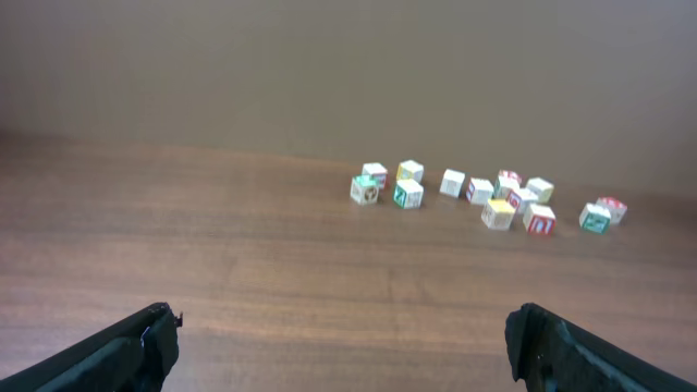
Say the depth of the point at [632, 139]. -> 627 mm
Which is the more distant of the point at [147, 48] and the point at [584, 286]? -> The point at [147, 48]
Could you estimate how far the point at [502, 257] is from the camera? -> 433 mm
